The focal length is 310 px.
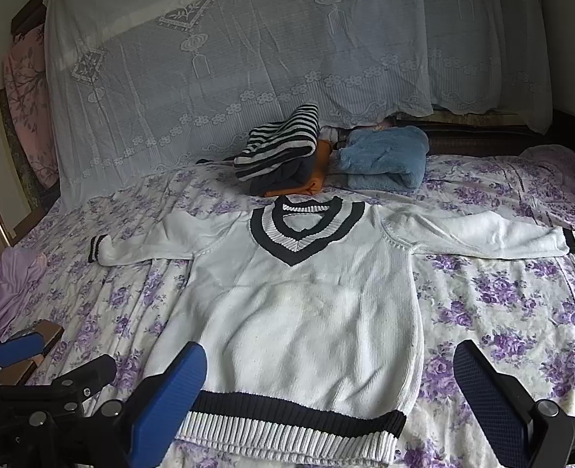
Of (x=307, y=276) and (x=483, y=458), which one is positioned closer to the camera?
(x=483, y=458)

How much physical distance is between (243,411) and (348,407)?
101mm

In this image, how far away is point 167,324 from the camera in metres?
0.398

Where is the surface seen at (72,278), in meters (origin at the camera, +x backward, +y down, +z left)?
(-0.576, 0.087, 0.499)

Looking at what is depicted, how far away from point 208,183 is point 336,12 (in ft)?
2.057

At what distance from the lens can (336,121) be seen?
0.895 meters

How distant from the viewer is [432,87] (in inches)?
29.26

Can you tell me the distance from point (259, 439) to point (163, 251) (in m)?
0.414

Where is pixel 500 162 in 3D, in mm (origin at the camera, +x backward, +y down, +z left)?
(-617, -192, -519)

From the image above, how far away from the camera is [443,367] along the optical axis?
265 millimetres

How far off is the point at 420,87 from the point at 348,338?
0.747 metres

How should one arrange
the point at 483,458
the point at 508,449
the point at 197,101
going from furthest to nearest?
the point at 197,101 > the point at 483,458 > the point at 508,449

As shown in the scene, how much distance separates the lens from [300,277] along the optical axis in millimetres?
429

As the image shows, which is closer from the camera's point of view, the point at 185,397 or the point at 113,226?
the point at 185,397

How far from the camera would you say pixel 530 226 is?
1.398 feet

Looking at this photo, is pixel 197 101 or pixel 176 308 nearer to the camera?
pixel 176 308

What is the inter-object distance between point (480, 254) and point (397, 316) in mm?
182

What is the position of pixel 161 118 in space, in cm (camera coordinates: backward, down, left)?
(-99.5, -41.8, 46.5)

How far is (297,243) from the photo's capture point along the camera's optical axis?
51.0cm

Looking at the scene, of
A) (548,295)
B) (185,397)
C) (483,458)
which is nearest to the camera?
(185,397)

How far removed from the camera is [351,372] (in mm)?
285

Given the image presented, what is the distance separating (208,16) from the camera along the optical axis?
2.645 ft

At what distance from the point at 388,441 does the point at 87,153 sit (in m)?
1.348
